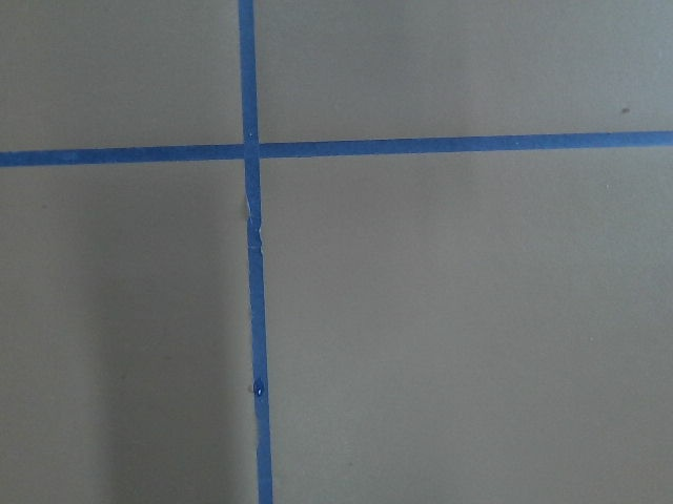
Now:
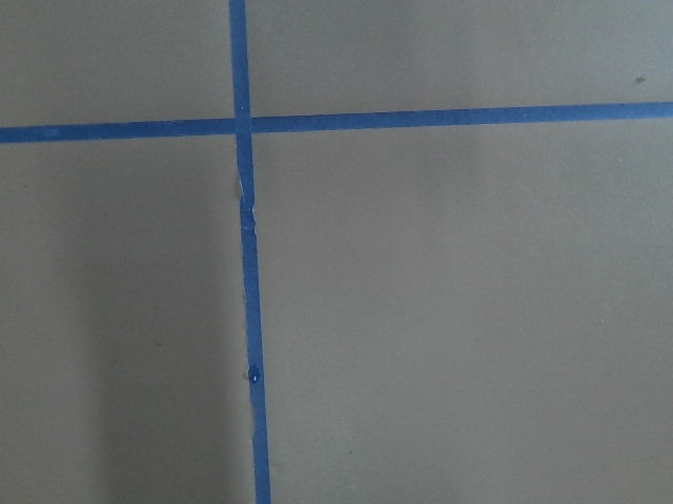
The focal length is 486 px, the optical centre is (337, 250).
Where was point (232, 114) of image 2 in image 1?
[241, 141]
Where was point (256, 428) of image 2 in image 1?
[259, 441]
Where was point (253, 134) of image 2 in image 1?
[261, 159]
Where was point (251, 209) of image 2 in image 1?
[258, 229]
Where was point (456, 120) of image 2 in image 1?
[452, 147]
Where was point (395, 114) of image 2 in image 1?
[395, 142]
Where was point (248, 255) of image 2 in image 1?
[255, 273]
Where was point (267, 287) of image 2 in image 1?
[272, 304]
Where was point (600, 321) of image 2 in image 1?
[590, 339]
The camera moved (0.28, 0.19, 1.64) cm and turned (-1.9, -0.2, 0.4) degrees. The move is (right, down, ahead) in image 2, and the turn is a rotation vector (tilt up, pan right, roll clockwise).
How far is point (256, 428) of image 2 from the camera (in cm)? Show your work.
Match in image 1: (259, 441)
Lens distortion: small
With the camera's turn undone = (259, 441) rotated by (1.9, 0.2, -0.4) degrees = (263, 423)
Shift in x = 263 - 256 = 7 px, too small to triangulate
Depth ≈ 32.4 cm
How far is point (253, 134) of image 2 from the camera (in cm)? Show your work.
Match in image 1: (261, 159)
Lens distortion: small
With the camera's turn undone = (261, 159) rotated by (1.9, 0.2, -0.4) degrees = (262, 143)
Shift in x = 262 - 253 = 9 px, too small to triangulate
Depth ≈ 31.0 cm
